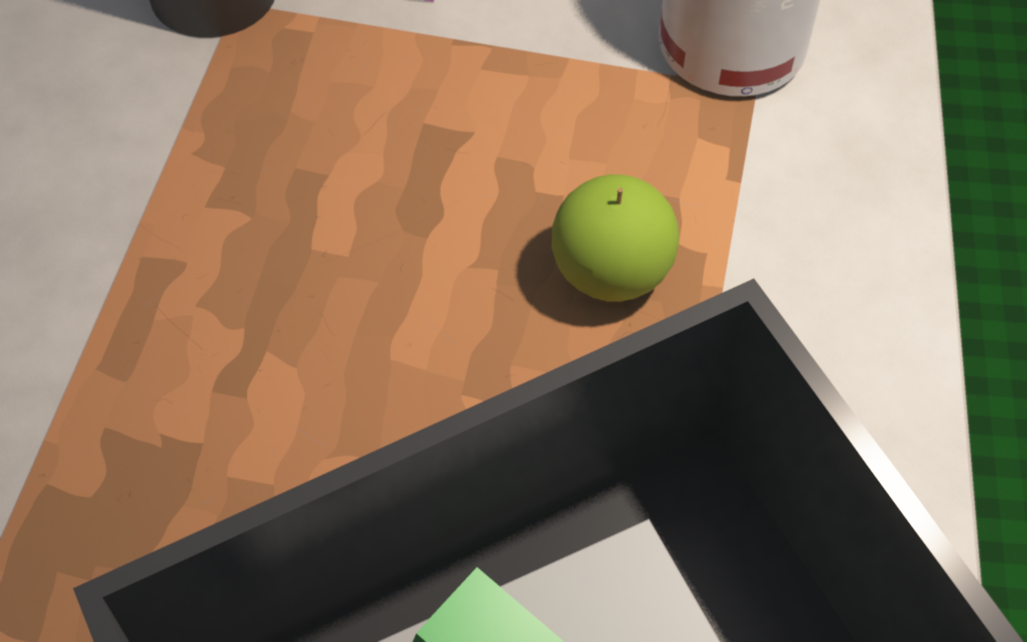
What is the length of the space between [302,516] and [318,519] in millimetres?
10

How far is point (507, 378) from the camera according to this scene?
0.73 metres

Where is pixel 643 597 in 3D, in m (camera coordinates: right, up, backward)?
(0.056, -0.120, -0.638)

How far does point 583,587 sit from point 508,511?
51 millimetres

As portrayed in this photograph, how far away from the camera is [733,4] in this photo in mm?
768

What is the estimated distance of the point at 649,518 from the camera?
690 millimetres

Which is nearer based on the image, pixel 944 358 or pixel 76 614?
pixel 76 614

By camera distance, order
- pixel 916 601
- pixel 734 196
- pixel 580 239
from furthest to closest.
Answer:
pixel 734 196 > pixel 580 239 > pixel 916 601

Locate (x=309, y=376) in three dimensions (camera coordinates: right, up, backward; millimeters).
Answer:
(-102, -28, -734)

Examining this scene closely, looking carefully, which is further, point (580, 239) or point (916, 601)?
point (580, 239)

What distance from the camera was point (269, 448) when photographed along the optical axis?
0.71 meters

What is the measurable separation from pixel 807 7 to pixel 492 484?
326 millimetres

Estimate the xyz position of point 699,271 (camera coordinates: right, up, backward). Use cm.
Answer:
(9.7, 2.6, -76.9)

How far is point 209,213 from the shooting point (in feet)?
2.58

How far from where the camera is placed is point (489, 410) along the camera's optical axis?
58.7cm

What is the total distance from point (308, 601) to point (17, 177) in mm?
316

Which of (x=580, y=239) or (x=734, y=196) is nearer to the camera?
(x=580, y=239)

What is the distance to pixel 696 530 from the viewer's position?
2.252 feet

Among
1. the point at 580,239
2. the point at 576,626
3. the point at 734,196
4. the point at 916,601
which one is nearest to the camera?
the point at 916,601

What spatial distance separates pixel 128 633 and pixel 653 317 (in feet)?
1.02

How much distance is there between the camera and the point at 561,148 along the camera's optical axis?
32.00 inches

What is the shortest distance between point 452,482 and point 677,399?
4.49 inches

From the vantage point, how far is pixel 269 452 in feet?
2.33
